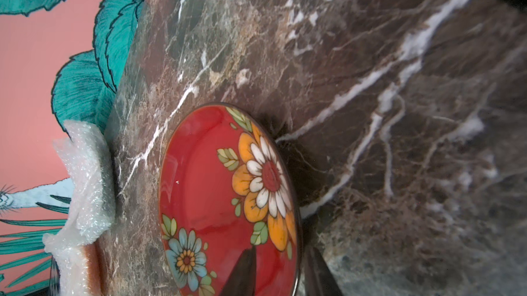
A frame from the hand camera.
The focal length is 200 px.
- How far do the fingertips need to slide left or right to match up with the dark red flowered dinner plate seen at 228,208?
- Best guess: 0.039 metres left.
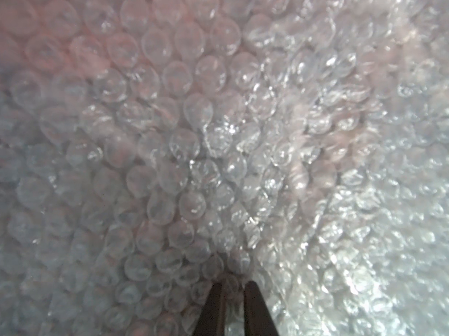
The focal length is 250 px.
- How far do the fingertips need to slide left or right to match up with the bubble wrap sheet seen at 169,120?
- Best guess: 0.023 metres left.
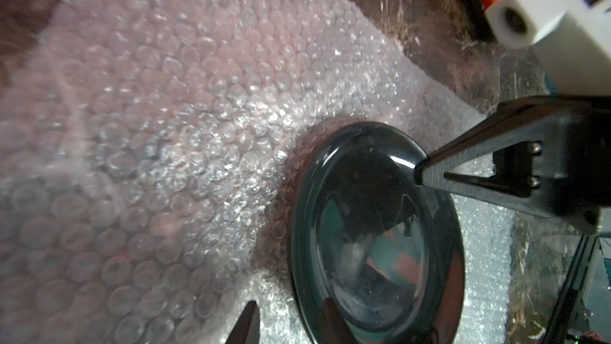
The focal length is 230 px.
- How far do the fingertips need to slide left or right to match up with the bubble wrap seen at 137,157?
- Best guess: 0.068 metres left.
